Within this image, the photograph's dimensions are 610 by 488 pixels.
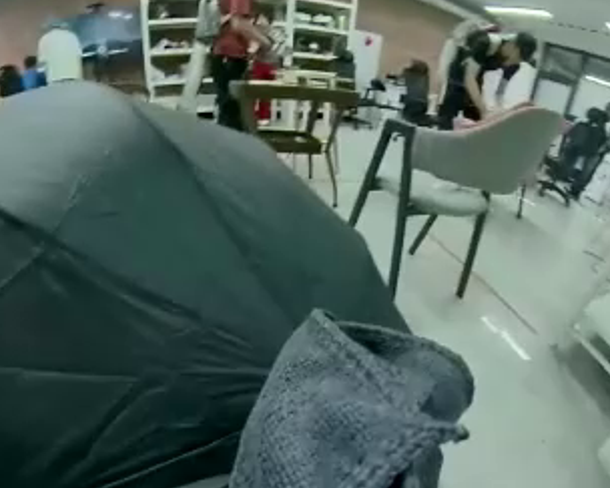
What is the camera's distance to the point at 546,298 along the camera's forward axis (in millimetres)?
1358

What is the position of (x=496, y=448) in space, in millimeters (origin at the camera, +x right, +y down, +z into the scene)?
(563, 542, 655)

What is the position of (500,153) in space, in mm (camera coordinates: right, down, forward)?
(501, -255, 742)

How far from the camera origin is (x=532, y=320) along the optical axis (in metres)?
1.18

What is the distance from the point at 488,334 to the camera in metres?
1.06

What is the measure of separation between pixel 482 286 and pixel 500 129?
885 millimetres

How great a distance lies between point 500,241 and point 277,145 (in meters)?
1.49

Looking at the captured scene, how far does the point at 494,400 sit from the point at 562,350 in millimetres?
543

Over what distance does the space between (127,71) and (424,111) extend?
13.653ft

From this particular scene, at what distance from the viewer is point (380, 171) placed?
101.4 centimetres

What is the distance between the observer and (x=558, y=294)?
1411 millimetres

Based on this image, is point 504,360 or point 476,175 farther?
point 504,360

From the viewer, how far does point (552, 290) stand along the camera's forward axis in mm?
1439

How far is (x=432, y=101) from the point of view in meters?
4.03

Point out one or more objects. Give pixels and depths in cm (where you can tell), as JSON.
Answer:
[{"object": "grey knitted cloth", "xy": [336, 462]}, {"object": "pale chair", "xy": [474, 165], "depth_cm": 77.5}]

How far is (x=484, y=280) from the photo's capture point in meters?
1.40
